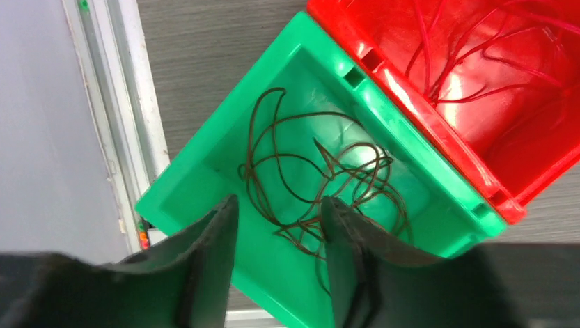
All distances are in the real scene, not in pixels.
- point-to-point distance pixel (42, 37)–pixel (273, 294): 23.5cm.
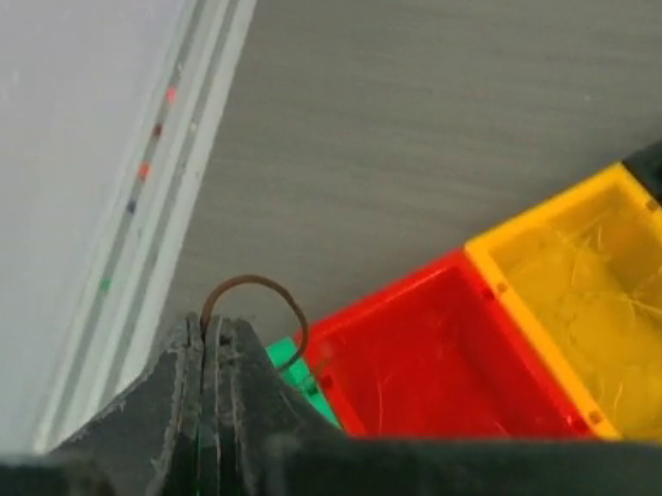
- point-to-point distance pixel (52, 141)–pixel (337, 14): 28.7cm.
